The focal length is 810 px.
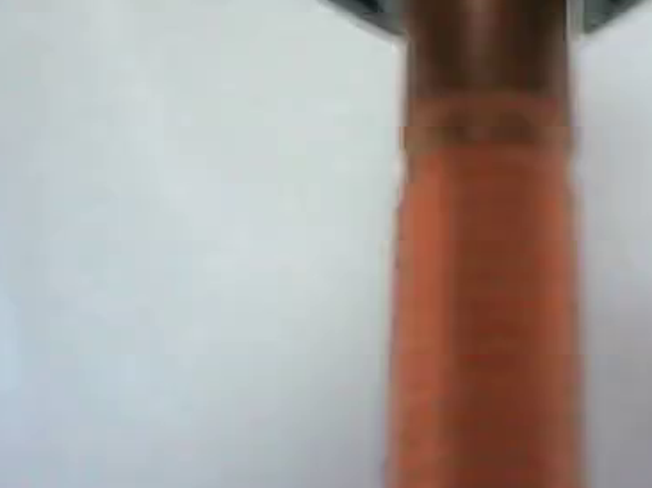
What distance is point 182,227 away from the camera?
0.158 metres

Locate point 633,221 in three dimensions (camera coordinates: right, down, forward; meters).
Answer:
(0.067, -0.005, 0.184)

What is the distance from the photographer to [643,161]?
177 millimetres

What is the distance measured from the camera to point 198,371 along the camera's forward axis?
17.6 cm

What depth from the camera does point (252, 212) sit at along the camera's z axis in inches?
6.32

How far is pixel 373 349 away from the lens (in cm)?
18.5

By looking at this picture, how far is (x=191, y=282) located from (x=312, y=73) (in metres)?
0.049

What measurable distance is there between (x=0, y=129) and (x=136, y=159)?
0.025 metres

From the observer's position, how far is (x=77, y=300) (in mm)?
160

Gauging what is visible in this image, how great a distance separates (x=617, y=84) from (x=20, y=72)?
115 mm

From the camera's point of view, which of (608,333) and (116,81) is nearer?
(116,81)

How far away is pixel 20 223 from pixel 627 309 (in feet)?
0.448

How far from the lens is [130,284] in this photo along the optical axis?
16.2 cm

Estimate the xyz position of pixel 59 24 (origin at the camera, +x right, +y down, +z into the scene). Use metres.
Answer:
(-0.046, -0.038, 0.134)

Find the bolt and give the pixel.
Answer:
[487,292]

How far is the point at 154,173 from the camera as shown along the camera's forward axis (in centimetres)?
15.2
